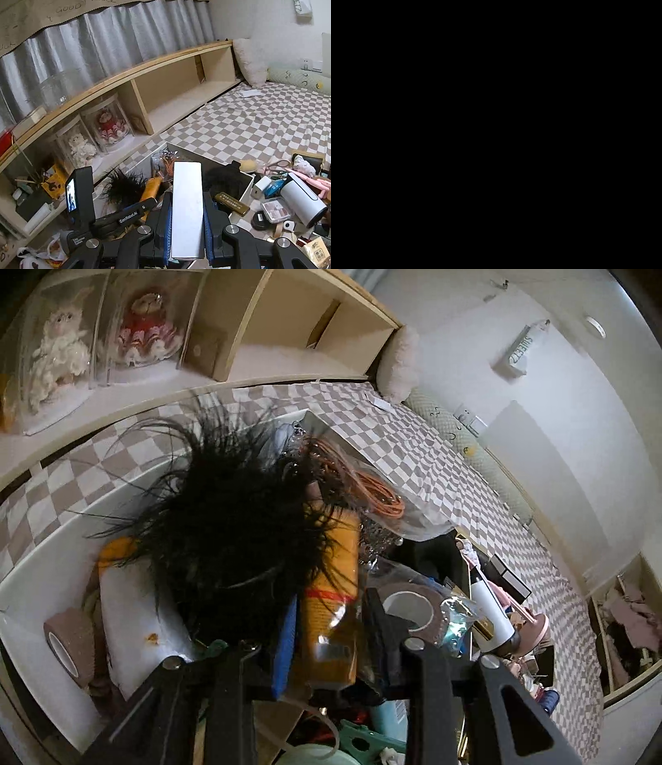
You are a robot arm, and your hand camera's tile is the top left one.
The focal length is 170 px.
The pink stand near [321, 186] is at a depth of 24.6 centimetres.
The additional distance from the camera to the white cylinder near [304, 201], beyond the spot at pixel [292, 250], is 20.3 centimetres.
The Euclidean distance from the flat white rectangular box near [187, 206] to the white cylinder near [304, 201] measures 32.8 centimetres.
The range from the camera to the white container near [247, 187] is 29.3 centimetres.
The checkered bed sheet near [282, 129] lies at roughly 56.5 centimetres from the camera.
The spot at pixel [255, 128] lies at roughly 62.0 centimetres from the camera.
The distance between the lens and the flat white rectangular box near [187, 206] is 9.4 centimetres.
